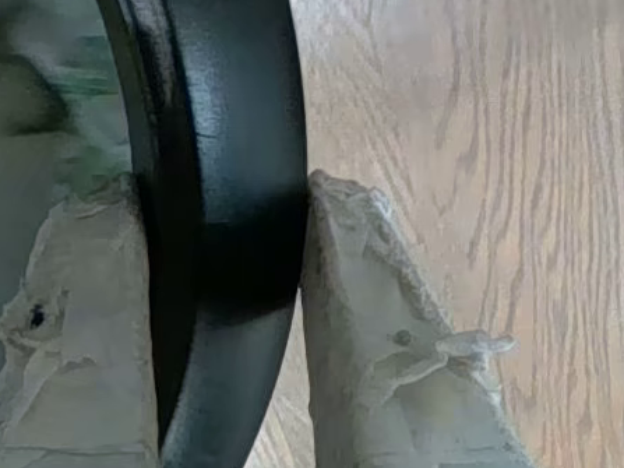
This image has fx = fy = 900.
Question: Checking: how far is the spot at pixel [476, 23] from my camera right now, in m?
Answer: 0.576 meters

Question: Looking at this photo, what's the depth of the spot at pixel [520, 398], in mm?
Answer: 678 millimeters

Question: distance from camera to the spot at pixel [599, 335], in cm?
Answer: 69.3 centimeters

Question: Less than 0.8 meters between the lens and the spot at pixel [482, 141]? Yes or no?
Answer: yes

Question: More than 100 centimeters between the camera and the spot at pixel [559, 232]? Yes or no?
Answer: no

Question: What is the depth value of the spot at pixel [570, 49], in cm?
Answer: 60.7 centimeters

